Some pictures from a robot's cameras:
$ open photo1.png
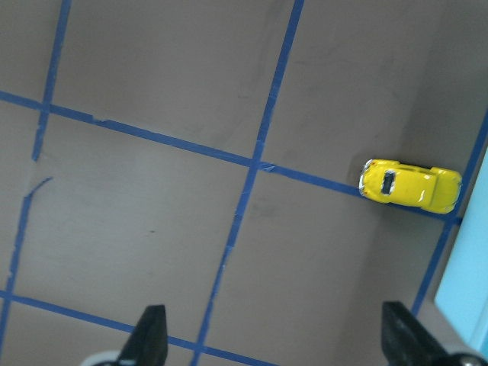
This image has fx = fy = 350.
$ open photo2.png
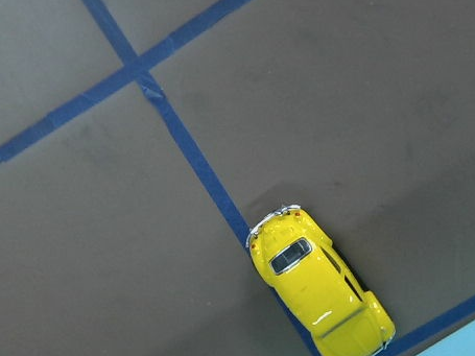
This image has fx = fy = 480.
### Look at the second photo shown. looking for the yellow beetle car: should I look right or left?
right

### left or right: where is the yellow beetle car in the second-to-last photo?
right

